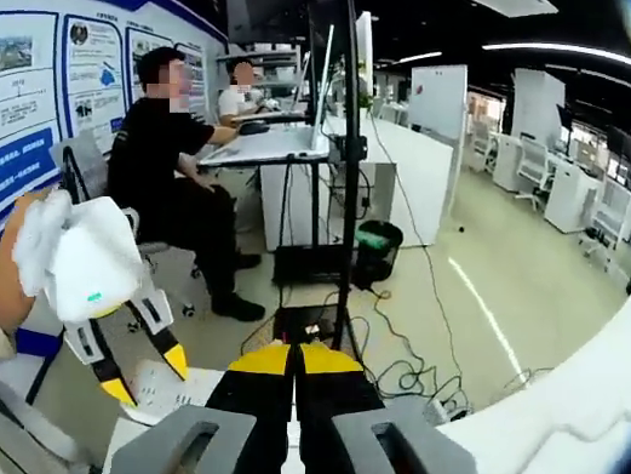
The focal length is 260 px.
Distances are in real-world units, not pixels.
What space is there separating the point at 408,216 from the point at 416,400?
3.768 ft

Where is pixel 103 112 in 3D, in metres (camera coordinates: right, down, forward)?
(-1.494, -0.892, 1.183)

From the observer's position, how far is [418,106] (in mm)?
2038

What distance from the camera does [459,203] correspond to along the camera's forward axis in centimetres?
244.0

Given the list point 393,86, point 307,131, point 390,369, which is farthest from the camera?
point 393,86

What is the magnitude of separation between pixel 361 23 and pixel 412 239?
2.368 m

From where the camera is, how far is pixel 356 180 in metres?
0.651

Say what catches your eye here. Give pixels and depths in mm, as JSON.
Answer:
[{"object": "power strip", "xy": [167, 397], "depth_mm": 182}, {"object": "monitor pole", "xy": [351, 165], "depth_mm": 616}]

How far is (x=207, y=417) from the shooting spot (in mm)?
49

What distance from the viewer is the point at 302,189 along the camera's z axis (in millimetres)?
1480

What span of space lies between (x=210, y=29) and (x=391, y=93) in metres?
3.560

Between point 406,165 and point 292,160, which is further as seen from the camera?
point 406,165

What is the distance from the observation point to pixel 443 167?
4.692 ft

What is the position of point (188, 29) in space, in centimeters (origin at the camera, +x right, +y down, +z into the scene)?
(-166.1, -282.9, 228.3)

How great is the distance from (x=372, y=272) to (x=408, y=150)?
749mm

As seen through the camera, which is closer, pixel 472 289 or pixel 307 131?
pixel 307 131

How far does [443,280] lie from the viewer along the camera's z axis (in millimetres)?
1439

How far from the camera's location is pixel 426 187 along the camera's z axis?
4.932 ft
